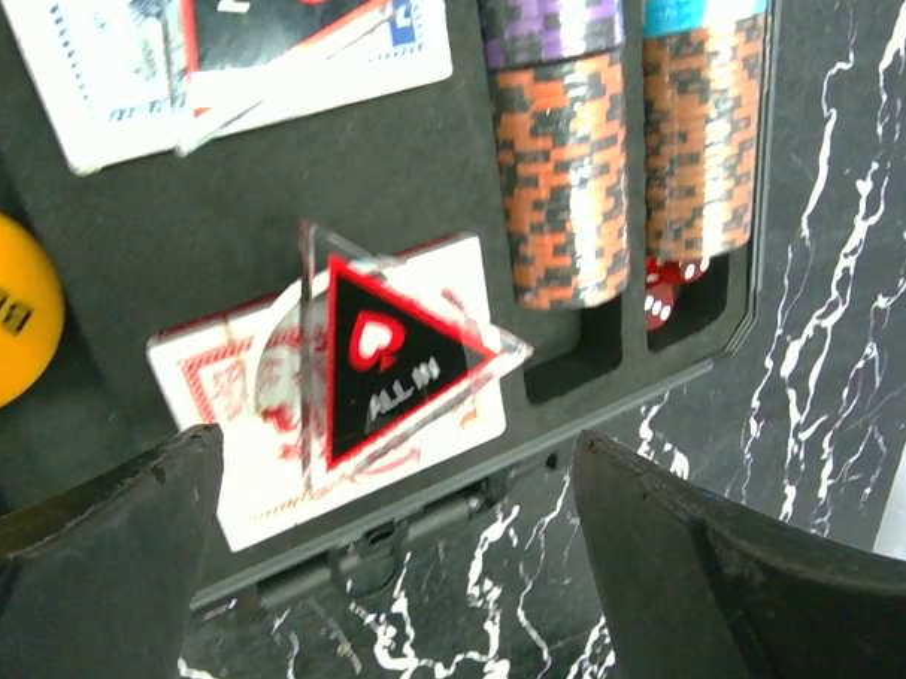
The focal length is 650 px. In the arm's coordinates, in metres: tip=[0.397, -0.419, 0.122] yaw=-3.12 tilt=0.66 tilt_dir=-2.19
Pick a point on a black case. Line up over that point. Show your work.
Black case: at (163, 232)
Spot straight below the gripper: (368, 414)
Gap right in the image ≈ -0.041 m
Gap up in the image ≈ 0.046 m
Image right, in the arm's axes = (cos(yaw), sin(yaw)) = (cos(-3.12), sin(-3.12)) = (-1.000, -0.022)
Image up, in the arm's axes = (-sin(yaw), cos(yaw)) = (0.022, -1.000)
Move = gap right · image right + gap up · image up = -0.041 · (-1.000, -0.022) + 0.046 · (0.022, -1.000) = (0.042, -0.045) m
Goal = tip + move = (0.397, -0.419) + (0.042, -0.045) = (0.439, -0.464) m
Distance to move = √(0.042² + (-0.045)²) = 0.062 m
Lined up before the move (within 0.02 m)? 0.062 ≥ 0.02, so no
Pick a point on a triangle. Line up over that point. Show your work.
Triangle: at (405, 354)
Spot straight below the gripper: (368, 414)
Gap right in the image ≈ 0.010 m
Gap up in the image ≈ 0.016 m
Image right, in the arm's axes = (cos(yaw), sin(yaw)) = (cos(-3.12), sin(-3.12)) = (-1.000, -0.022)
Image up, in the arm's axes = (-sin(yaw), cos(yaw)) = (0.022, -1.000)
Move = gap right · image right + gap up · image up = 0.010 · (-1.000, -0.022) + 0.016 · (0.022, -1.000) = (-0.010, -0.016) m
Goal = tip + move = (0.397, -0.419) + (-0.010, -0.016) = (0.387, -0.435) m
Distance to move = √((-0.010)² + (-0.016)²) = 0.019 m
Lined up before the move (within 0.02 m)? 0.019 < 0.02, so yes
